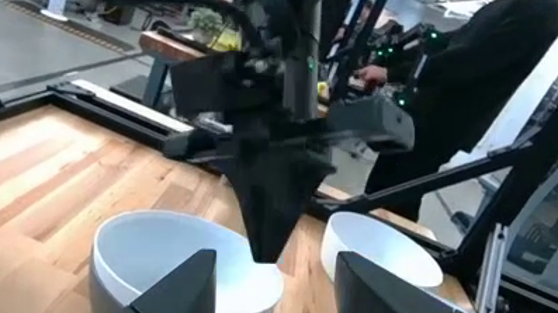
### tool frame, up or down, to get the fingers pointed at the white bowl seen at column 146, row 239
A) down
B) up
A) down

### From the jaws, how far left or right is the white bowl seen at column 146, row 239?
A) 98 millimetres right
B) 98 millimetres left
B) 98 millimetres left

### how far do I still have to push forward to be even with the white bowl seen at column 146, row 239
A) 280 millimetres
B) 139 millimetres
A) 280 millimetres

